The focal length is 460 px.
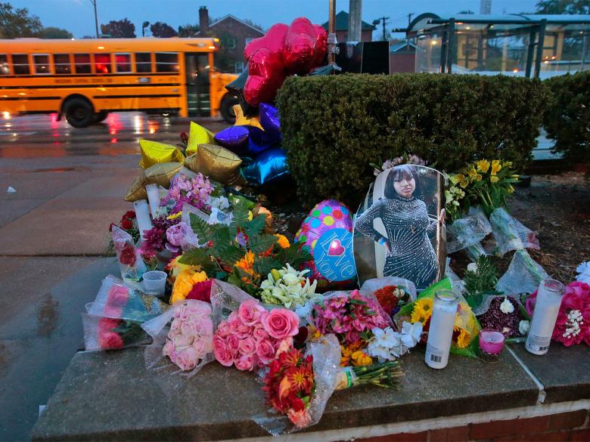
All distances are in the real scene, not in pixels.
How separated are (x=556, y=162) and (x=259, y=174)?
3.73 metres

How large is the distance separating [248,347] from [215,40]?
16169 mm

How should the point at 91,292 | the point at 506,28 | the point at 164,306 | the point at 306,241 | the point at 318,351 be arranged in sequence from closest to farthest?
the point at 318,351, the point at 164,306, the point at 306,241, the point at 91,292, the point at 506,28

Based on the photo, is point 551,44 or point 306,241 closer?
point 306,241

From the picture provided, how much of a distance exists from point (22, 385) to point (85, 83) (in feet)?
52.2

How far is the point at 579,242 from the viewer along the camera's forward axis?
3.41 m

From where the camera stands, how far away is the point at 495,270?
2548 millimetres

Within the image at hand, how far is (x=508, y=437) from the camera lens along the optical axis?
1.93m

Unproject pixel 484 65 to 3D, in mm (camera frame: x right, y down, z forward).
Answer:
(4777, -3933, 11718)

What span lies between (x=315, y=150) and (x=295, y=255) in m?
0.84

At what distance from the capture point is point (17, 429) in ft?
7.11

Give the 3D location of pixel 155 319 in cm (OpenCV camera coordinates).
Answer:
(-62, 44, 201)

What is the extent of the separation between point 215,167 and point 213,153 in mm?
127

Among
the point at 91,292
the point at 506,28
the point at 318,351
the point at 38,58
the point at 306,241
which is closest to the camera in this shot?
the point at 318,351

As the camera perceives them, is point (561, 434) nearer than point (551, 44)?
Yes

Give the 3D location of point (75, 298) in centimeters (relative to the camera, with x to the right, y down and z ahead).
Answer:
(-167, 58, 344)

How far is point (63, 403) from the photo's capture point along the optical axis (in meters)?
1.76

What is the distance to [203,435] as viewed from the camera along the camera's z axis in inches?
65.5

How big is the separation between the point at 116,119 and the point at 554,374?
21.6 metres

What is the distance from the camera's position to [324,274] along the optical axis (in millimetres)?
2775

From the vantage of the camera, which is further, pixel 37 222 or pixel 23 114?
pixel 23 114

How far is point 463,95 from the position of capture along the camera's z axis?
9.44 ft

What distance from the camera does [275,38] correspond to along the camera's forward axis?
4.94 metres
